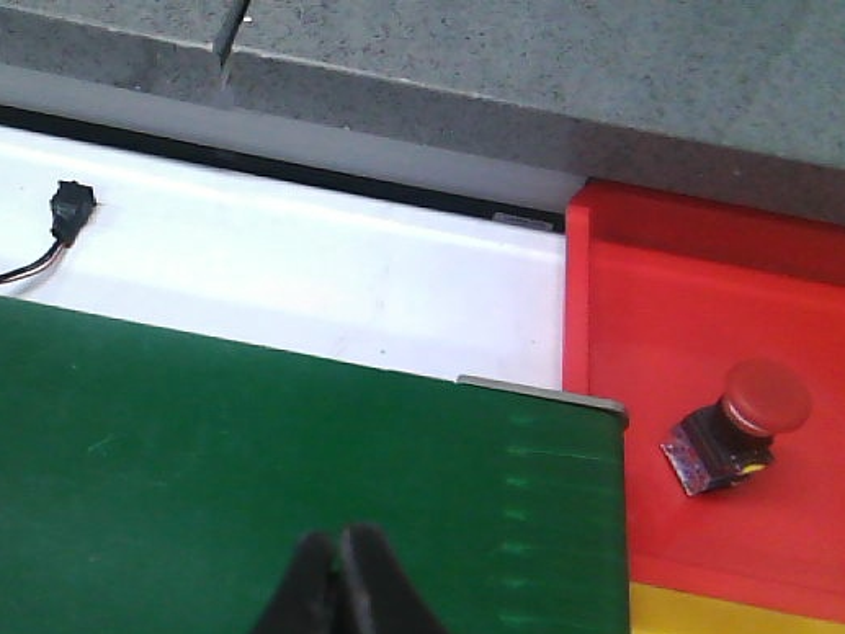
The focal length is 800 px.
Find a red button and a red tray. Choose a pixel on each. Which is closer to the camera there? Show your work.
Red button: pixel (767, 401), depth ≈ 36.6 cm
Red tray: pixel (684, 286), depth ≈ 50.2 cm
Comparison: 36.6 < 50.2
Closer: red button
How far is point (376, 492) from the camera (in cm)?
33.4
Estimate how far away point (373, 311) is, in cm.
47.1
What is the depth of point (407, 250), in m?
0.500
